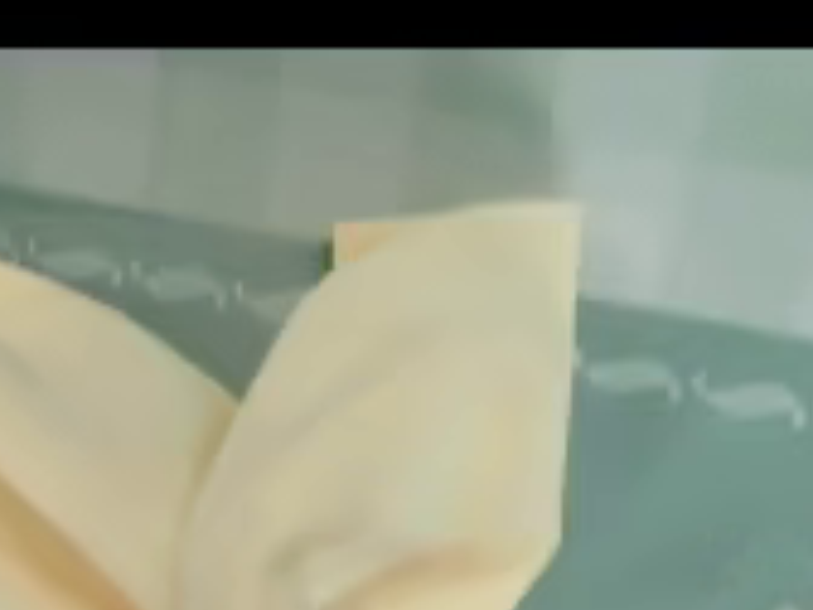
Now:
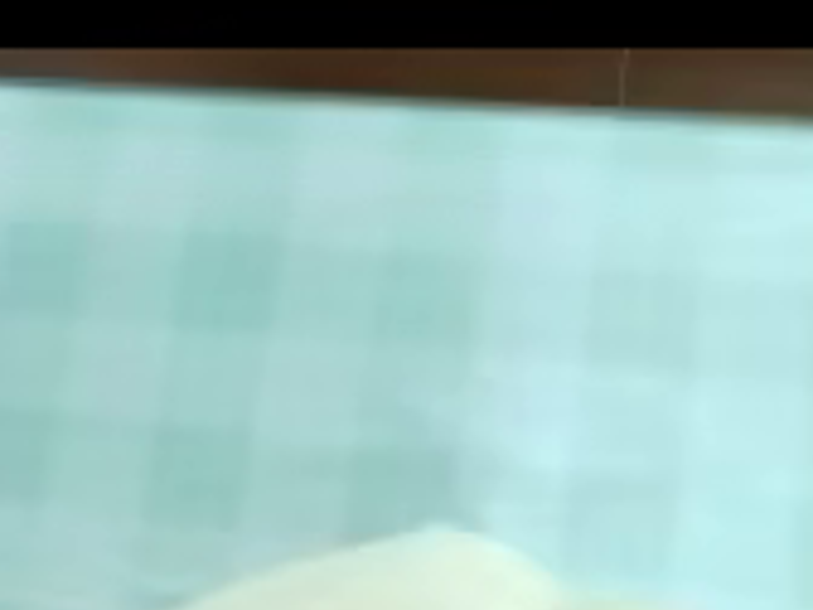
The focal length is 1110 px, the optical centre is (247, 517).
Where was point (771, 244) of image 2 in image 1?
out of view
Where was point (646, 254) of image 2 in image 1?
out of view
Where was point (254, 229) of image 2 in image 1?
out of view
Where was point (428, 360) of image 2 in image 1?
out of view
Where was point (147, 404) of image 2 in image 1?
out of view
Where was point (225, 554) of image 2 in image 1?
out of view
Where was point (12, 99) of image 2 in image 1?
out of view
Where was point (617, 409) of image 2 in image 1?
out of view
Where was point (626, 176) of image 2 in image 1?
out of view
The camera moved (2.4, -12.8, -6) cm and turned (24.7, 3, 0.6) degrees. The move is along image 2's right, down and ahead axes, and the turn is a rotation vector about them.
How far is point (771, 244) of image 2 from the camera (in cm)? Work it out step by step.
Match in image 1: out of view, so can't triangulate
Depth by eye ≈ 40.8 cm
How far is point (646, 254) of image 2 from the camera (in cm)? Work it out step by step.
Match in image 1: out of view, so can't triangulate
Depth by eye ≈ 41.5 cm
